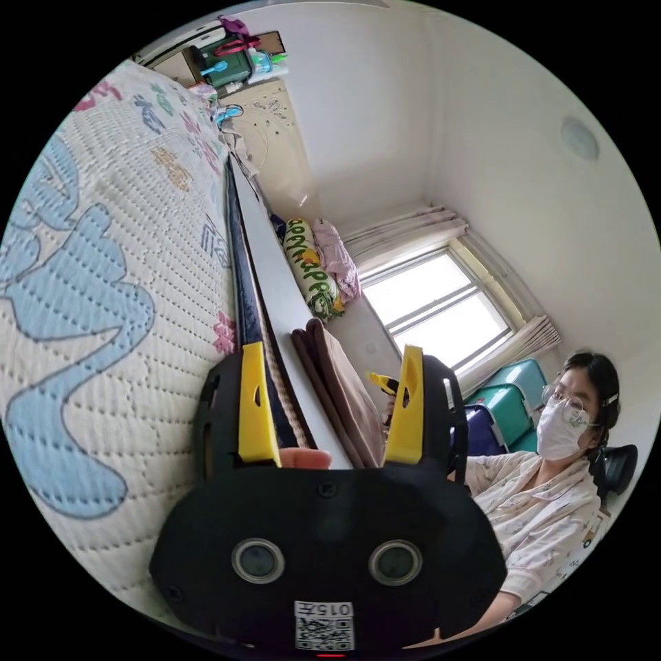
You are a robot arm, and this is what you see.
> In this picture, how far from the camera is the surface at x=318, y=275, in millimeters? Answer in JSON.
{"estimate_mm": 1826}
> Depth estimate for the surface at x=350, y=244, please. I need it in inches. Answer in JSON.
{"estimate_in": 108.3}
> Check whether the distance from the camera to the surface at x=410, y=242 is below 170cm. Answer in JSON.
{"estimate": false}
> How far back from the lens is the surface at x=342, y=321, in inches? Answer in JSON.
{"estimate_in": 96.0}
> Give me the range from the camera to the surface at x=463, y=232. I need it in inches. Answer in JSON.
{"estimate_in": 102.9}
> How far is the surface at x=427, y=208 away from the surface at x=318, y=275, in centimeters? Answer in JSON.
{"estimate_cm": 266.8}
